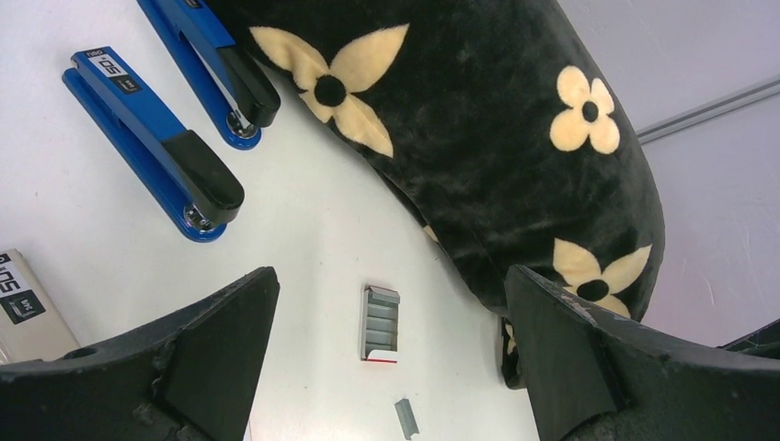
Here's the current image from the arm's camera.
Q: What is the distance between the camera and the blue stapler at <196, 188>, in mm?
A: 267 mm or so.
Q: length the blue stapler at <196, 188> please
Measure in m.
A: About 0.148 m.
